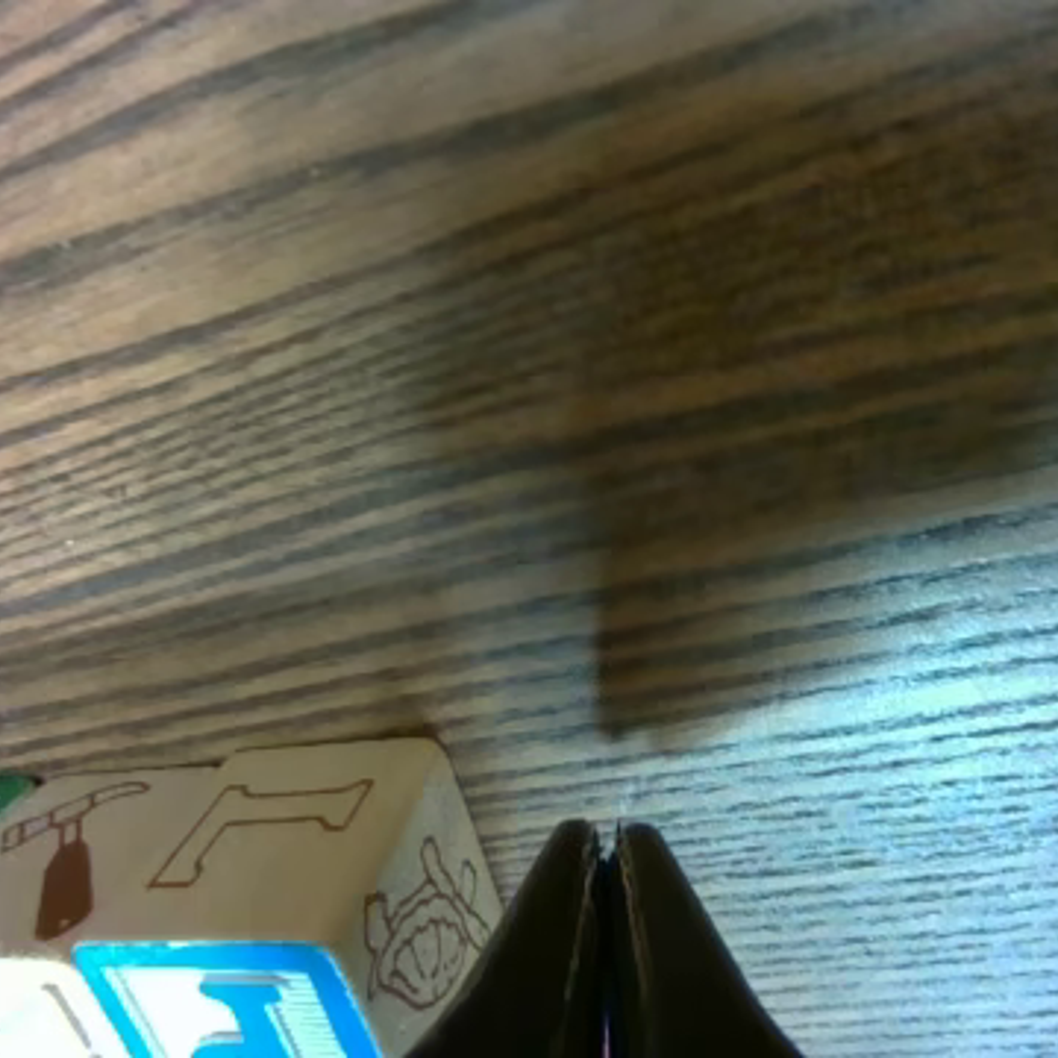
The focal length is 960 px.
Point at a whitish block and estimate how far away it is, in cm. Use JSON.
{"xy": [321, 897], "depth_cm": 9.2}
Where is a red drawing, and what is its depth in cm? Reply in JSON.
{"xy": [424, 930], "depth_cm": 10.1}
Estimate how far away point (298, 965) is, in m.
0.089
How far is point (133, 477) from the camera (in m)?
0.104
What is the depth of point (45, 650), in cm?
11.8
